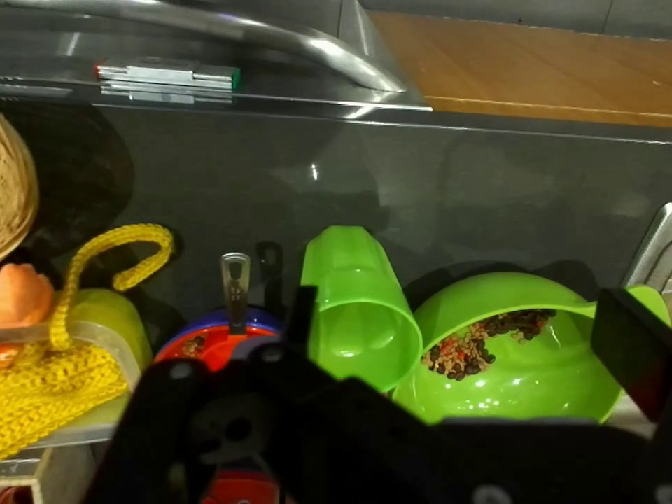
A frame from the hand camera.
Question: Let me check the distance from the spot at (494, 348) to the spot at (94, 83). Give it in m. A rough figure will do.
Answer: 0.40 m

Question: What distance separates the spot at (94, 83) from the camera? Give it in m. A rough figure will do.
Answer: 0.37 m

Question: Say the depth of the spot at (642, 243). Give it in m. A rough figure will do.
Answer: 0.43 m

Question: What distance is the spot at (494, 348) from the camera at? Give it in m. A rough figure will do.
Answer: 0.48 m

